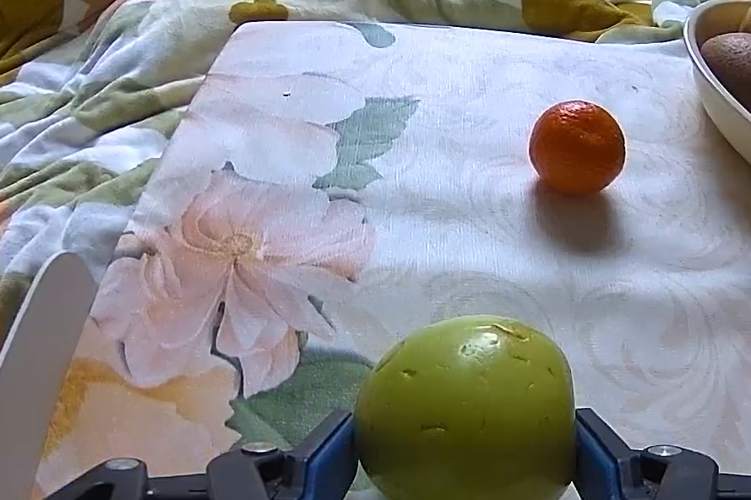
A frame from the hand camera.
If a line-scan sensor read this frame column by column starting from the right edge, which would it capture first, the green apple or the mandarin at (577, 149)?
the mandarin

If the robot exchanged the positions of the green apple and the mandarin at (577, 149), would the mandarin at (577, 149) appear on the left or right of the green apple?
left

First claim: the green apple is closer to the camera than the mandarin at (577, 149). Second claim: the mandarin at (577, 149) is closer to the camera than the green apple. Which should be rejected, the second claim or the first claim?
the second claim

If the items were numbered upward starting from the bottom of the picture, which of the green apple or the mandarin at (577, 149) gets the smaller number?
the green apple

